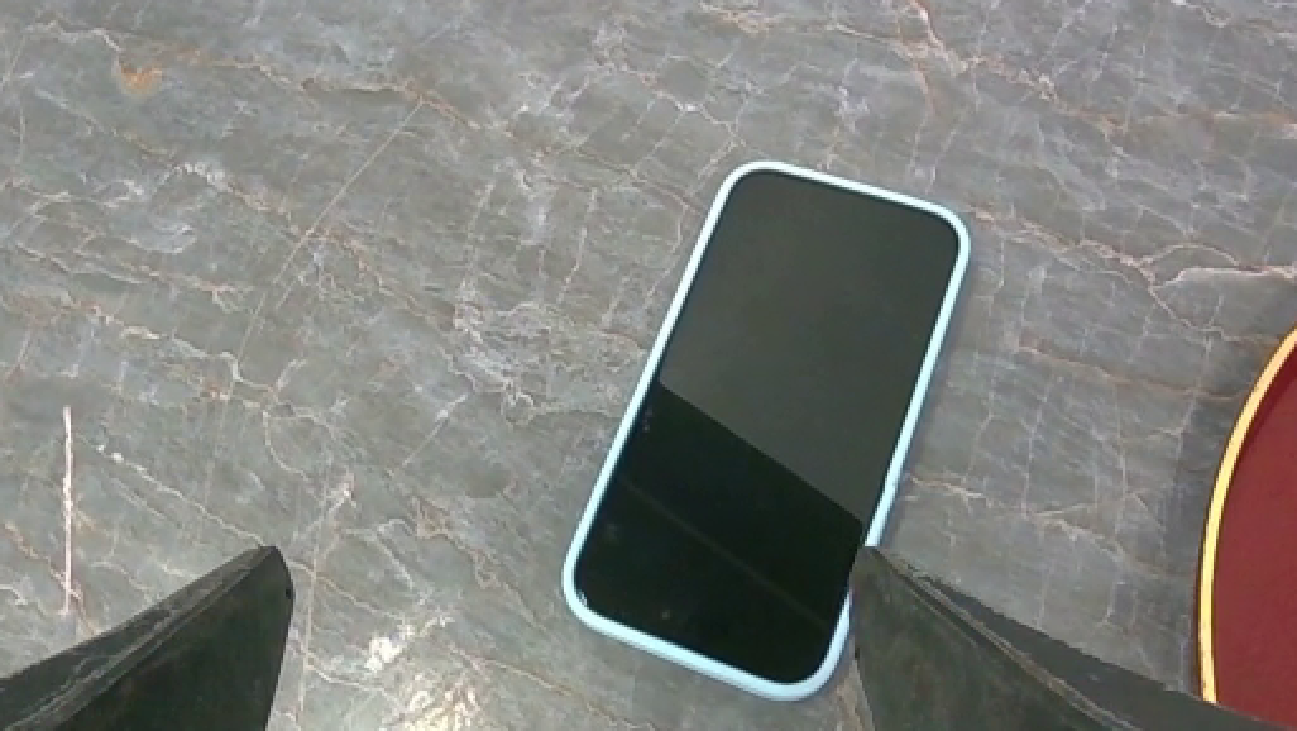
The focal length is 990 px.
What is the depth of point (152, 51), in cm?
37.1
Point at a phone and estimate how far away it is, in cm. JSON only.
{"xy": [779, 426], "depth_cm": 27.2}
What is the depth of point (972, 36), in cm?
32.3
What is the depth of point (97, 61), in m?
0.372
